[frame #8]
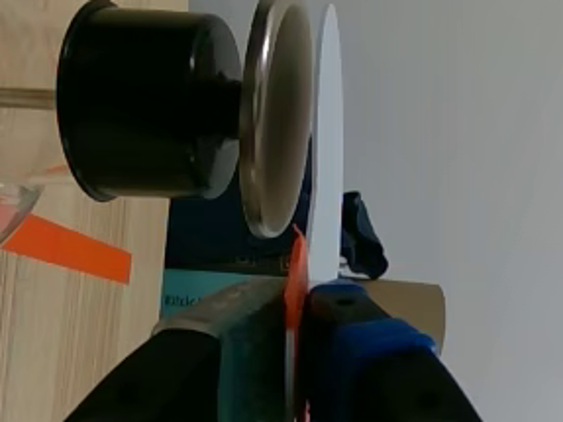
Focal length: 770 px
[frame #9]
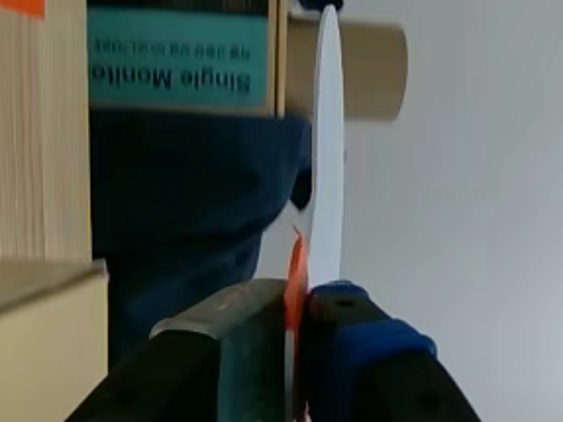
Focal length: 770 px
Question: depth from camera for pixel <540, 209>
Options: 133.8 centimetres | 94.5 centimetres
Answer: 133.8 centimetres

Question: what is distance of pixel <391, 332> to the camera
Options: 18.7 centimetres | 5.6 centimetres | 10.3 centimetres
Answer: 10.3 centimetres

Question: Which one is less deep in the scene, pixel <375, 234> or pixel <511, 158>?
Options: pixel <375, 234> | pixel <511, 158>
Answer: pixel <511, 158>

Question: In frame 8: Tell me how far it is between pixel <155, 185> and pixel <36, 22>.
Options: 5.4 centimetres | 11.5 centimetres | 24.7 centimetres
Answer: 24.7 centimetres

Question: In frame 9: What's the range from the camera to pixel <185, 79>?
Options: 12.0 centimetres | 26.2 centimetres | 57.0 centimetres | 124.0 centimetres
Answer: 57.0 centimetres

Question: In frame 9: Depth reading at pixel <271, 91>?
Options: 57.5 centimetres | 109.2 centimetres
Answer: 57.5 centimetres

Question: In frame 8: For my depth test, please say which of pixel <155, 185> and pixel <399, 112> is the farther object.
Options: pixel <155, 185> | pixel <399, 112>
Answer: pixel <399, 112>

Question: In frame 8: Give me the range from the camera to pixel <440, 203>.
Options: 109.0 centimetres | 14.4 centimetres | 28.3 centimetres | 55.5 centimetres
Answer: 109.0 centimetres

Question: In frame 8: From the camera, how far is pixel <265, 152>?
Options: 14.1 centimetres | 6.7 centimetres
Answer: 14.1 centimetres

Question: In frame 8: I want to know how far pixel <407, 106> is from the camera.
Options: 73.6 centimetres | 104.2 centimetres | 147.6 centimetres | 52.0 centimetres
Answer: 104.2 centimetres

